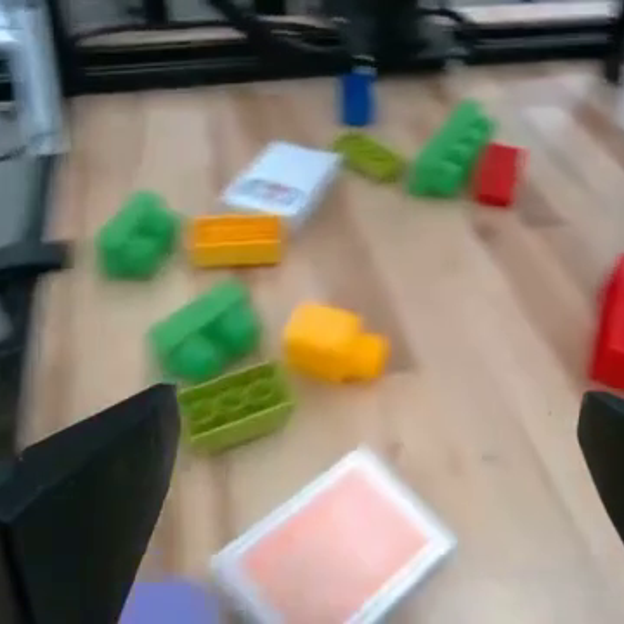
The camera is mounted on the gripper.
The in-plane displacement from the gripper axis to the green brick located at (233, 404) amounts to 6.4 cm left and 9.9 cm down.
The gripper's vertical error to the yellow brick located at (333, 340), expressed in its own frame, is 7.2 cm down.
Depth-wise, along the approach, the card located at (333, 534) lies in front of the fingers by 11.2 cm.
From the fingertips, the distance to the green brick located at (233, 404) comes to 21.2 cm.
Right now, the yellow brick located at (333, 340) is 21.6 cm from the gripper tips.
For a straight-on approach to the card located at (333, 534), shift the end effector 1.0 cm left and 13.1 cm down.
